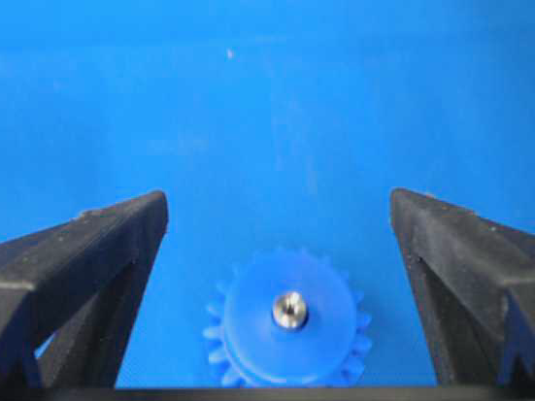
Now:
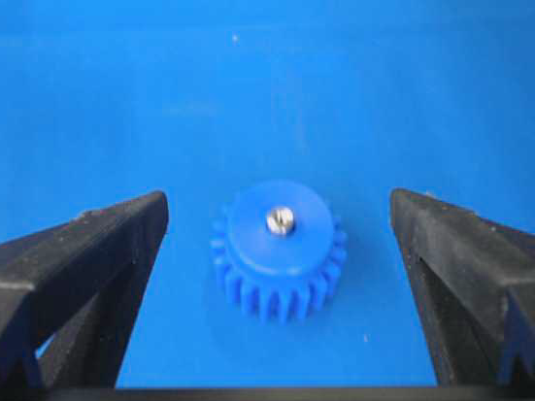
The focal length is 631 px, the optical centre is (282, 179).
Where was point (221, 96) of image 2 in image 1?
[213, 127]
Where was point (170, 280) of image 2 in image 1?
[153, 367]
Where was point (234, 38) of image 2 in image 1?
[227, 53]
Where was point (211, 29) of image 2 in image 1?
[199, 42]
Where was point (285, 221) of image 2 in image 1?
[296, 312]
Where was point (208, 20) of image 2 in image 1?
[195, 32]
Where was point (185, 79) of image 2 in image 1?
[169, 105]
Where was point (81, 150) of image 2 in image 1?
[43, 198]
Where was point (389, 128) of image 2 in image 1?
[414, 166]
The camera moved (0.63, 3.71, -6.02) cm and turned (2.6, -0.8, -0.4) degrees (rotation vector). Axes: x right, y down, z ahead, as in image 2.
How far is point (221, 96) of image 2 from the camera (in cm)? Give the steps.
Match in image 1: (213, 127)
Lens distortion: small
Corrected for the turn = (213, 127) rotated by (-2.6, 0.8, 0.4) degrees = (222, 155)
Disparity in y = 155 - 96 = 59 px
Pixels from centre = 155 - 179 = -24 px
Depth = (focal length · move down - pixels from centre · move ahead) / disparity = (631 · 3.71 - (-24) · (-6.02)) / 59 = (2341.01 - 144.48) / 59 = 2196.53 / 59 = 37.2 cm
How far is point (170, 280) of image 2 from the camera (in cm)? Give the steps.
Match in image 1: (153, 367)
Lens distortion: small
Corrected for the turn = (153, 367) rotated by (-2.6, 0.8, 0.4) degrees = (159, 397)
Disparity in y = 397 - 280 = 117 px
Pixels from centre = 397 - 179 = 218 px
Depth = (focal length · move down - pixels from centre · move ahead) / disparity = (631 · 3.71 - 218 · (-6.02)) / 117 = (2341.01 - (-1312.36)) / 117 = 3653.37 / 117 = 31.2 cm
